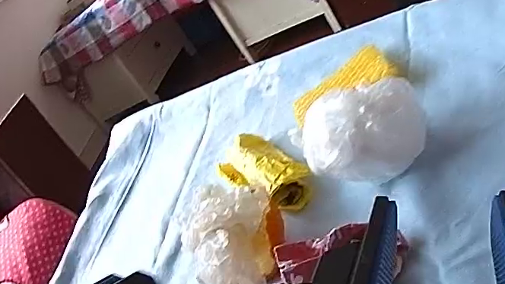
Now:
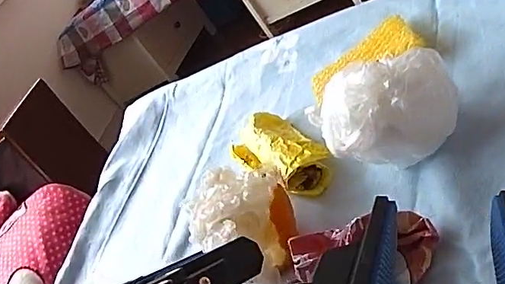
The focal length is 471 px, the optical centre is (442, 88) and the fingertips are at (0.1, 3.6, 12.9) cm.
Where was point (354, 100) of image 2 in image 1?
[333, 124]
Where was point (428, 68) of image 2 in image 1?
[399, 95]
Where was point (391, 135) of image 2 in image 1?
[366, 154]
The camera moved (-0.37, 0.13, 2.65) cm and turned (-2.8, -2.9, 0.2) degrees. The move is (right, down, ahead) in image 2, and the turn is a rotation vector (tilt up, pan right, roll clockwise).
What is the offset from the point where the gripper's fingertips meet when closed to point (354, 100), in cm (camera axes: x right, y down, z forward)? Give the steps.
In image 1: (333, 124)
Lens distortion: small
With the camera's turn undone = (333, 124) rotated by (2.8, 2.9, -0.2) degrees = (358, 101)
Shift in x = 358 - 354 = 4 px, too small to triangulate
Depth by eye ≈ 21.9 cm
Right of the camera = (x - centre x) × depth / focal length = (354 - 442) × 21.9 / 471 = -4.1 cm
Down from the camera = (y - centre y) × depth / focal length = (100 - 88) × 21.9 / 471 = 0.6 cm
Offset = (right, down, depth) - fingertips = (-4.1, 0.6, 21.9) - (0.1, 3.6, 12.9) = (-4.2, -3.0, 9.0) cm
Between the fingers? no
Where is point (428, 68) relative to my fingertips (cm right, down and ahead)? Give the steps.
In image 1: (399, 95)
Lens distortion: small
With the camera's turn undone = (399, 95) rotated by (2.8, 2.9, -0.2) degrees = (423, 72)
Shift in x = 423 - 428 = -5 px, too small to triangulate
Depth by eye ≈ 22.6 cm
Right of the camera = (x - centre x) × depth / focal length = (428 - 442) × 22.6 / 471 = -0.7 cm
Down from the camera = (y - centre y) × depth / focal length = (68 - 88) × 22.6 / 471 = -1.0 cm
Offset = (right, down, depth) - fingertips = (-0.7, -1.0, 22.6) - (0.1, 3.6, 12.9) = (-0.8, -4.6, 9.7) cm
Between the fingers? no
